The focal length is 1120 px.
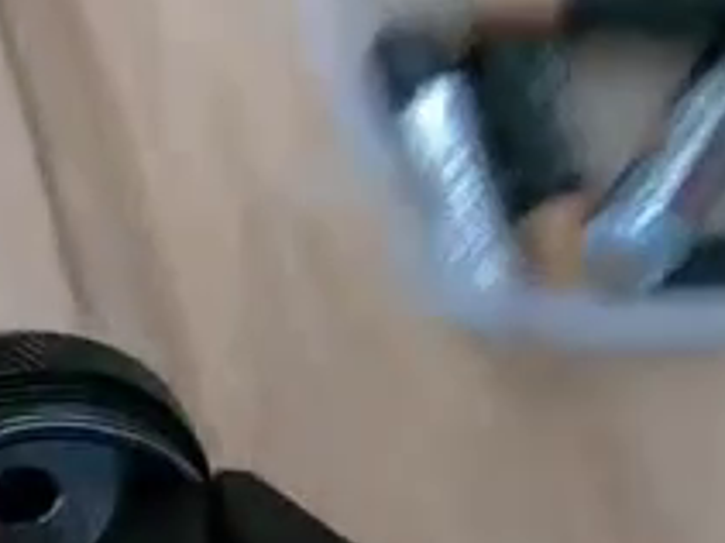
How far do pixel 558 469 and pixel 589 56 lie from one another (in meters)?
0.07

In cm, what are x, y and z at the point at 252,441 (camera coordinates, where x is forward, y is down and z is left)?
(19.0, 2.9, 1.9)

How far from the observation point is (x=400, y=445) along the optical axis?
190mm

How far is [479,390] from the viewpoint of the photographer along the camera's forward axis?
0.19 meters

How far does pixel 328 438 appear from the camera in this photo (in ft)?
0.62

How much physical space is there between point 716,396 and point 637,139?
0.04 meters

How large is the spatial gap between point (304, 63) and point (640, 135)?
0.06 meters

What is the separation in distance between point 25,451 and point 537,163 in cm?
11.5

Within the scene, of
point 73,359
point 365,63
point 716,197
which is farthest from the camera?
point 365,63

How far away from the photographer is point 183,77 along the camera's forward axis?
0.685 ft

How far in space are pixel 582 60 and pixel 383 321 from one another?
2.14 inches

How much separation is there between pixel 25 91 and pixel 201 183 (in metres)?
0.04

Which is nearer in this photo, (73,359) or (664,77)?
(73,359)

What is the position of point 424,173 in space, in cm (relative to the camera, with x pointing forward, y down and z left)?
(19.5, -1.6, -0.9)

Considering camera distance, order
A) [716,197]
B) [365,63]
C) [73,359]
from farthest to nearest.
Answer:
[365,63] > [716,197] > [73,359]

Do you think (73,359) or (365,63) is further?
(365,63)

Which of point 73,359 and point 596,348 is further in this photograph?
point 596,348

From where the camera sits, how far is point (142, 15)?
21.2 centimetres

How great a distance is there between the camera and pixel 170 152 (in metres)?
0.20

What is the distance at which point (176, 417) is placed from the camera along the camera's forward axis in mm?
103

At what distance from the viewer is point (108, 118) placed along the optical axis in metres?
0.21

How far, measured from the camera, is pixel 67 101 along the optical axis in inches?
8.15

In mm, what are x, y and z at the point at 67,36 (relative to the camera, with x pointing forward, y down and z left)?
(211, -46, 57)
